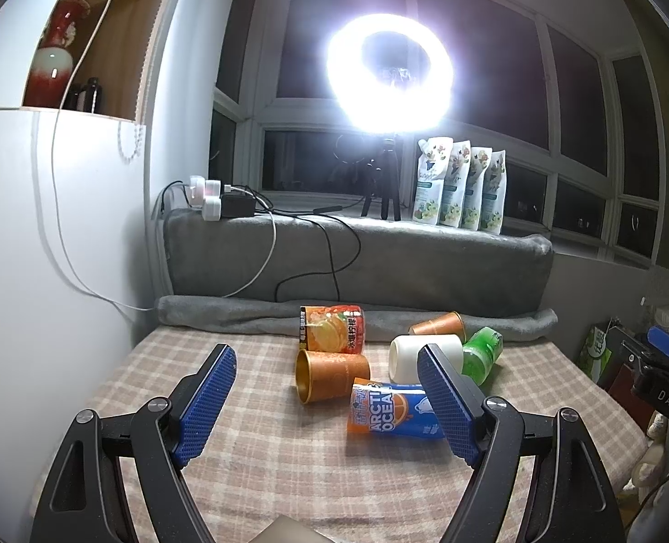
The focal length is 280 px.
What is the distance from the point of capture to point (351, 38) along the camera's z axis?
17.06 inches

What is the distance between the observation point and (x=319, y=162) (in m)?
1.23

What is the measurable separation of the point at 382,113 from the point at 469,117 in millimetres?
942

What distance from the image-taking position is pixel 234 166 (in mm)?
1105

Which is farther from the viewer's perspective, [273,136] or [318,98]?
[273,136]

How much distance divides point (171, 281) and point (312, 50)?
46.75 inches

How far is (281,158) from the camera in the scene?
120.6cm

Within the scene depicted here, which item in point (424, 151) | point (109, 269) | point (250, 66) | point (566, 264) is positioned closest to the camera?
point (109, 269)

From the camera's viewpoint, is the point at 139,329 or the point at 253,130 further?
the point at 253,130

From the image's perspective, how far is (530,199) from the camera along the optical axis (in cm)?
124.4

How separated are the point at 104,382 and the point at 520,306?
80.6cm

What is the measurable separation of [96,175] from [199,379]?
0.44 meters

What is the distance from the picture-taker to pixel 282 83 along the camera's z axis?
1049 mm

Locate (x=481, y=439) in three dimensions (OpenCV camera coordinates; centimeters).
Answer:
(4.4, 5.0, 6.4)

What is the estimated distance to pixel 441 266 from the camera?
503 mm

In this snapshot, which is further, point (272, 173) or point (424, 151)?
point (272, 173)

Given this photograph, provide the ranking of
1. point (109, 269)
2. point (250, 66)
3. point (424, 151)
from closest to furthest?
point (109, 269)
point (424, 151)
point (250, 66)

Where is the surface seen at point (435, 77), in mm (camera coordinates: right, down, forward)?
(224, -427, 479)

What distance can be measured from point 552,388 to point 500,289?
24.3 cm

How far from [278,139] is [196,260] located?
35.19 inches

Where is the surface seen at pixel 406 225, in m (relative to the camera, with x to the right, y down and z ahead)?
(0.135, -0.087, 0.511)

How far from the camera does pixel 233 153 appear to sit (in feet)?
3.56

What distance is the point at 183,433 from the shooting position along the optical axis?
0.06 meters
